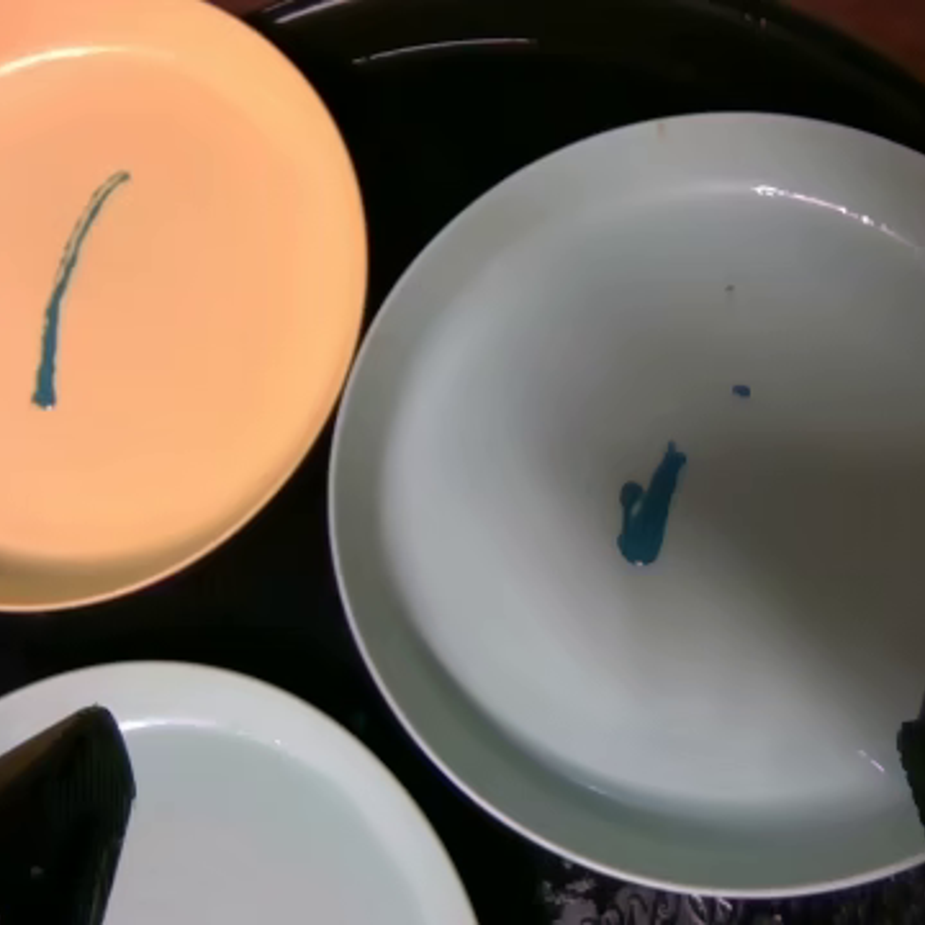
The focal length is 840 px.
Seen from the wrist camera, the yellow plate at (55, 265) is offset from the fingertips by 5.3 inches left.
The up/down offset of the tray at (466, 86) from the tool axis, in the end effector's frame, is 2.7 inches up.
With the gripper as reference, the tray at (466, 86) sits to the left.
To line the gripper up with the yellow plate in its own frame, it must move 0.8 inches up.
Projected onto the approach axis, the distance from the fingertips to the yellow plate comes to 7.1 inches.
